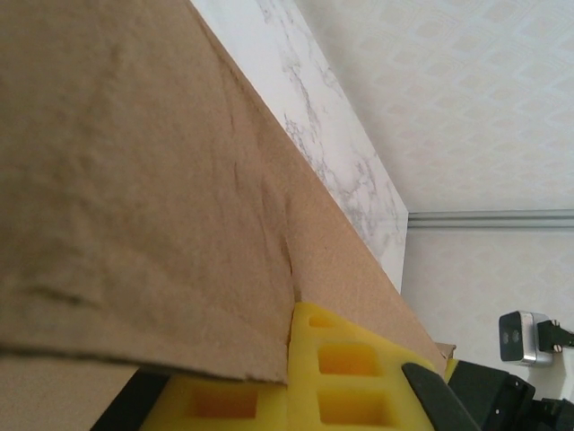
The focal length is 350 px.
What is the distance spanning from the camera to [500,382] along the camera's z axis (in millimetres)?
251

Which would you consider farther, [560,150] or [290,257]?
[560,150]

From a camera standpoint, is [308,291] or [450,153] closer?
[308,291]

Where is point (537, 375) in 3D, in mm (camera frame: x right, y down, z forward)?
(199, 128, 275)

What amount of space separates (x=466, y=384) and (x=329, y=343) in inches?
9.61

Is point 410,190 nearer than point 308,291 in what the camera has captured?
No

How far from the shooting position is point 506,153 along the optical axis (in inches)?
22.41

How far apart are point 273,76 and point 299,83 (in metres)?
0.052

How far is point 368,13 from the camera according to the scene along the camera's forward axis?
0.407 meters

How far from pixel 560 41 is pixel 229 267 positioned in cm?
48.2

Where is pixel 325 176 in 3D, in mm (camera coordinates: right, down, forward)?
(49, -47, 440)

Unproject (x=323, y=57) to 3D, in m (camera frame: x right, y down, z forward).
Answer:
(0.048, -0.198, 0.444)

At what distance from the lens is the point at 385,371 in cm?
6.1

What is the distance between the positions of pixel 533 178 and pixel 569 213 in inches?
5.85

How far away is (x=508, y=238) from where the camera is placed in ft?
2.432

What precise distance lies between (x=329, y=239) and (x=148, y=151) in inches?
2.80

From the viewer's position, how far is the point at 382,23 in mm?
415

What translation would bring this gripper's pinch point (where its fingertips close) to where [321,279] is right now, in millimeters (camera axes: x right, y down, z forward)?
(11, -8, 18)

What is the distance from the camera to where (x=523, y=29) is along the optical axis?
379 millimetres

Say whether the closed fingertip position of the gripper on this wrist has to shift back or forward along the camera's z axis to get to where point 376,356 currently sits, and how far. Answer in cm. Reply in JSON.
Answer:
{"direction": "back", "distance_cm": 2.9}

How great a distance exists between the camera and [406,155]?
642 millimetres

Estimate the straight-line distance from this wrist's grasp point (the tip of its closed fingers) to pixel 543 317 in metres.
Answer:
0.290

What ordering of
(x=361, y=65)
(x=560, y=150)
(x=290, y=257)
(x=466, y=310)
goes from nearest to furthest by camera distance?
(x=290, y=257) → (x=361, y=65) → (x=560, y=150) → (x=466, y=310)

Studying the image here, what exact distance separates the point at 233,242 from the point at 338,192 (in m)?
0.405

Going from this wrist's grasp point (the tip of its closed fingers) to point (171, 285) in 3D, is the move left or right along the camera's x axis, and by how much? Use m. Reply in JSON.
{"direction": "left", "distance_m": 0.021}

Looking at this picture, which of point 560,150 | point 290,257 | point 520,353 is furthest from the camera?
point 560,150

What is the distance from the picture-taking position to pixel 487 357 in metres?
0.666
